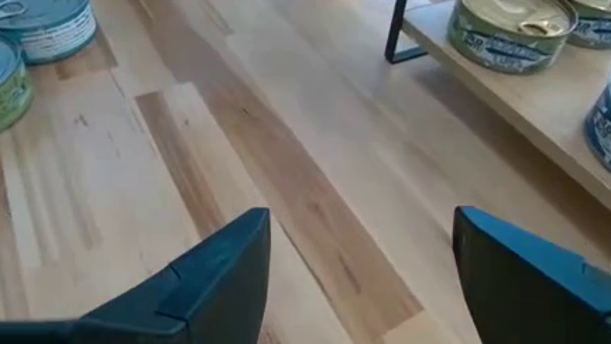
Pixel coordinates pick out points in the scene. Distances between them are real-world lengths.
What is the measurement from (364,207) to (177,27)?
238 millimetres

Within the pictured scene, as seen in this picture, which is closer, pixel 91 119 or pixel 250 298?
pixel 250 298

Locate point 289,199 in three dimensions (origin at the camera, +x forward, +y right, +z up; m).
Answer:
(0.287, -0.009, -0.017)

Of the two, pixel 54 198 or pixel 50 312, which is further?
pixel 54 198

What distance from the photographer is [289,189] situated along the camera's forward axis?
0.957 feet

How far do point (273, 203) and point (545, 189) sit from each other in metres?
0.185

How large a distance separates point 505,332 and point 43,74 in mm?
365

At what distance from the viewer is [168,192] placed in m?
0.283

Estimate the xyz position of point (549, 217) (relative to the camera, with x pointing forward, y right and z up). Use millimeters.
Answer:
(291, 158, -30)

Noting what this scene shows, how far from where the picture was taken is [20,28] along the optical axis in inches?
13.03

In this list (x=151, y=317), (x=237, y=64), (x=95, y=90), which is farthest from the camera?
(x=237, y=64)

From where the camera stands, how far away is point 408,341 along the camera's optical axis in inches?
9.18

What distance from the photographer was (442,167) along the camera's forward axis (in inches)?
12.37

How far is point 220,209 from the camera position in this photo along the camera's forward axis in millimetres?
278

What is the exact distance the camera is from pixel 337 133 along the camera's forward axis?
0.328 m

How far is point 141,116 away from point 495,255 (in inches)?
11.35

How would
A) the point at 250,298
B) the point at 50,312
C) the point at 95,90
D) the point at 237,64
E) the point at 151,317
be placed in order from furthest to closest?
1. the point at 237,64
2. the point at 95,90
3. the point at 50,312
4. the point at 250,298
5. the point at 151,317

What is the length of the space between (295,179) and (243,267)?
0.216m

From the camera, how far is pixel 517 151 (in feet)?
1.078

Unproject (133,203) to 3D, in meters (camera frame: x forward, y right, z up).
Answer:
(0.276, -0.101, -0.018)

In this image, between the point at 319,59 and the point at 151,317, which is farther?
the point at 319,59

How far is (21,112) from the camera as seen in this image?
12.27 inches

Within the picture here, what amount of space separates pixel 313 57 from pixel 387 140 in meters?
0.109
